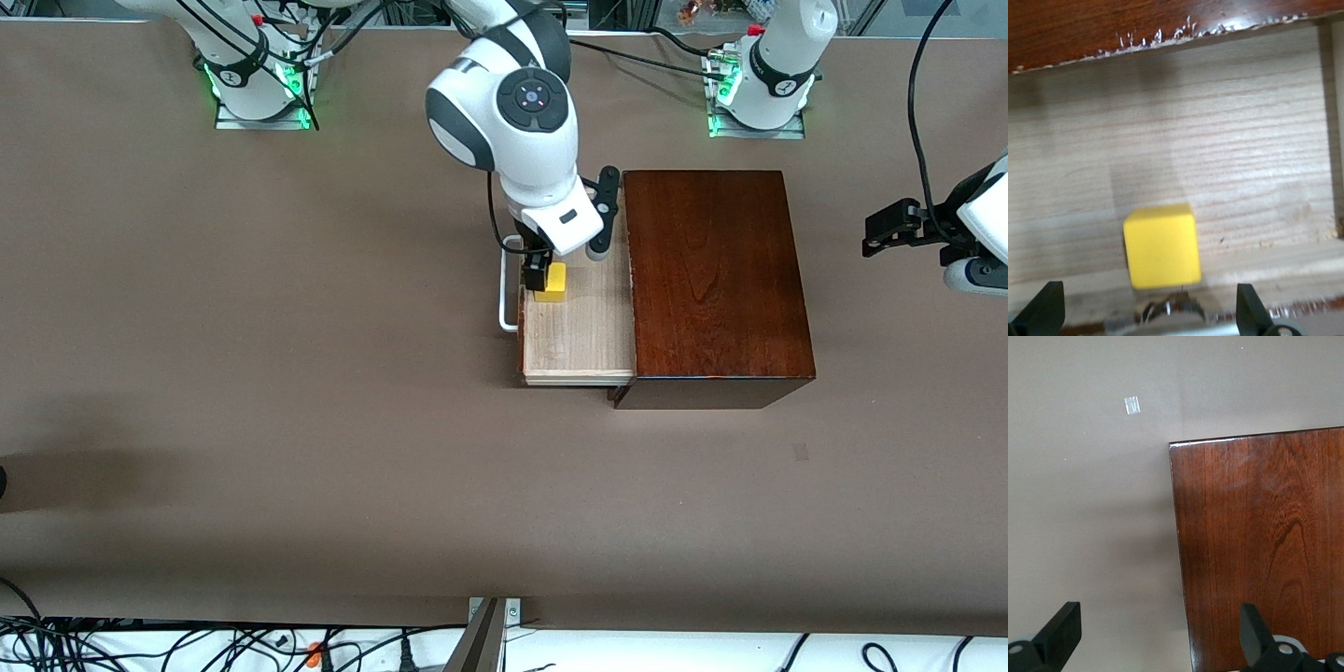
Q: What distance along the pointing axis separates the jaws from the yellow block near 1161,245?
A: Estimated 1.6 inches.
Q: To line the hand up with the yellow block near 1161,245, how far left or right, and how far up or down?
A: Move 0.2 inches right and 0.5 inches up.
